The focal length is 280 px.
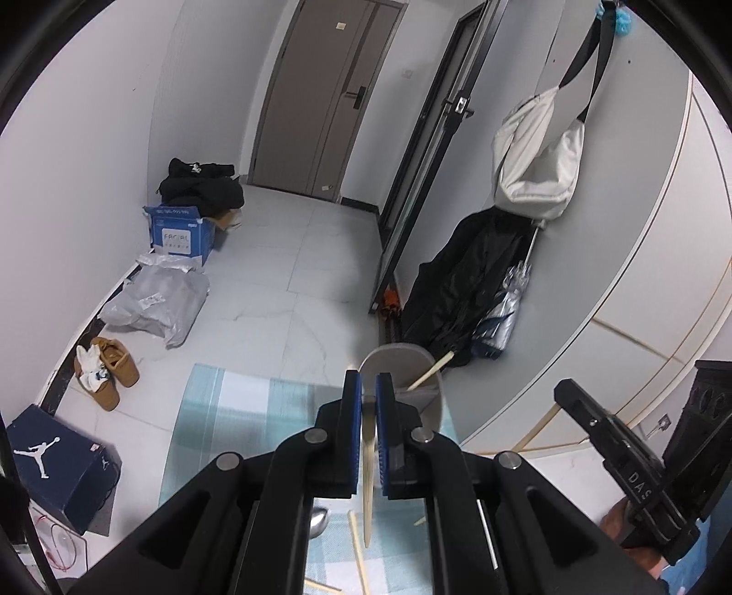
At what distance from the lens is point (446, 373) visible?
0.828 metres

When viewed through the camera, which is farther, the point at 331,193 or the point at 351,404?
the point at 331,193

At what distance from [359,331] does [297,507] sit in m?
1.179

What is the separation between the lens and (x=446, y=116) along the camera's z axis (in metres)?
0.782

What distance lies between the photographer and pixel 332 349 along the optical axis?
3.589ft

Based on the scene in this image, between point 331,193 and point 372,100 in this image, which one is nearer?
point 372,100

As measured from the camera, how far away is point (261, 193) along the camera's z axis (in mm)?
2126

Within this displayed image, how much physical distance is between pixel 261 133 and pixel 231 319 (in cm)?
186.4

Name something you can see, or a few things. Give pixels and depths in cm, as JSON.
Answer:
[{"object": "table", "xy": [238, 412], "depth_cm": 36.0}, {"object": "holder", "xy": [402, 366], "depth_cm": 32.1}]

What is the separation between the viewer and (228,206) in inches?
47.58

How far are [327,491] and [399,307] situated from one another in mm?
1273

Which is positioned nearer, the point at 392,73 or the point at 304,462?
the point at 304,462

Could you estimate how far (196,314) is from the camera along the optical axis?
0.945m

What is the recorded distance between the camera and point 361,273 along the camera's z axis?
160.9 centimetres

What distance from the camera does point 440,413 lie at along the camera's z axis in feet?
1.013

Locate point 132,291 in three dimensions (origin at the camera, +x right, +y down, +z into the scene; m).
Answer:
(-0.850, -0.077, 0.770)

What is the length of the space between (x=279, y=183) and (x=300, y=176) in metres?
0.200

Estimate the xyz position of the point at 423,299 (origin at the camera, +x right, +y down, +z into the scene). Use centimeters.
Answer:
(16.2, -3.7, 78.2)
